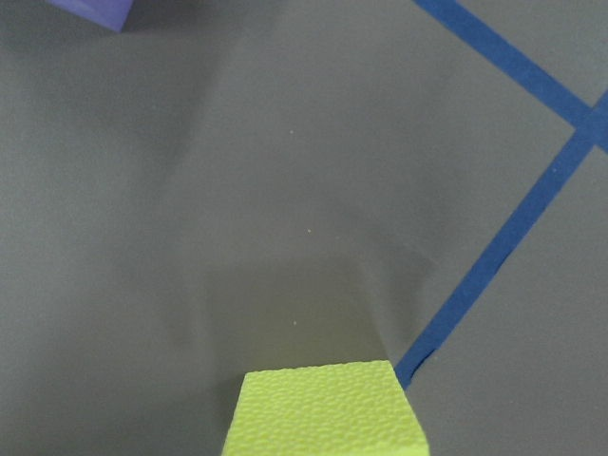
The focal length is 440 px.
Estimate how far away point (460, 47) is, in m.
0.170
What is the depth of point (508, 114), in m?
0.174
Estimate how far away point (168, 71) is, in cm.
17.1
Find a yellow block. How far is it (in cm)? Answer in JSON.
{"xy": [349, 408], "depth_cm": 14.8}
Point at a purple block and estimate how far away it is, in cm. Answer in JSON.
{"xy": [102, 14], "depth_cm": 15.4}
